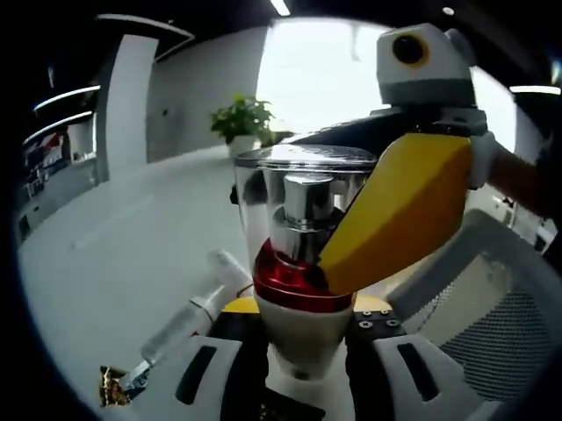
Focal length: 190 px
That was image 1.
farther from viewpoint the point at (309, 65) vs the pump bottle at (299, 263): point at (309, 65)
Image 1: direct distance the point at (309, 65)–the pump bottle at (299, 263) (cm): 247.3
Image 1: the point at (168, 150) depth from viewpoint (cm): 225.6
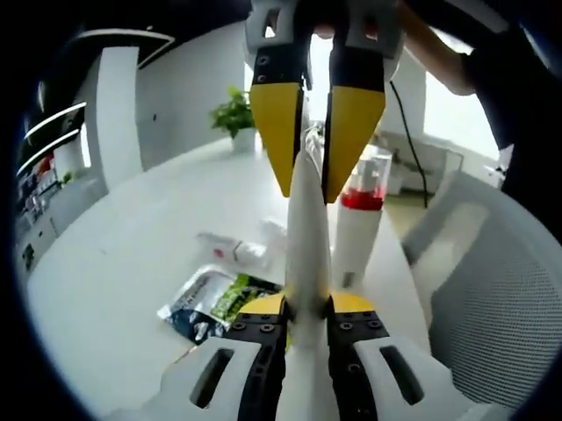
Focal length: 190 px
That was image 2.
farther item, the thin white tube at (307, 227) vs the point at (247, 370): thin white tube at (307, 227)
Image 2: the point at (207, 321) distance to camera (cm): 16.8
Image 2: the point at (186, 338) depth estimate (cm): 14.5
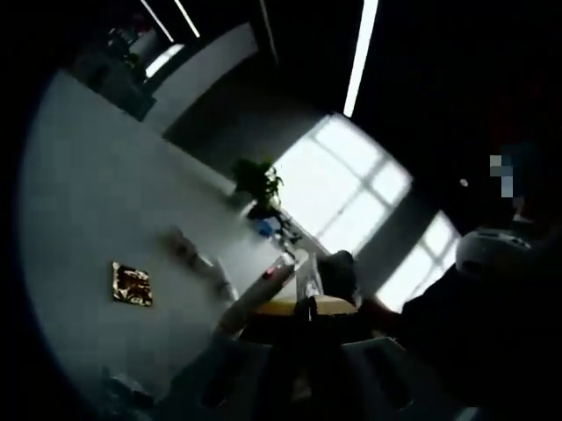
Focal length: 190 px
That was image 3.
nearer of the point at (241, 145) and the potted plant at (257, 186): potted plant at (257, 186)
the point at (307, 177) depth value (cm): 259.4
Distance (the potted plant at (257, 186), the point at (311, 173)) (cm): 160.4
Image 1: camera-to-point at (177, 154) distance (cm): 230.2
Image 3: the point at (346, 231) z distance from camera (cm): 252.0
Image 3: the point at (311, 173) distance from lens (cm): 259.9
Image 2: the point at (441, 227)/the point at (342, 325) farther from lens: point at (441, 227)
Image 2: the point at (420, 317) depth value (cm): 16.3
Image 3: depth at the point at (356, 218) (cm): 253.3
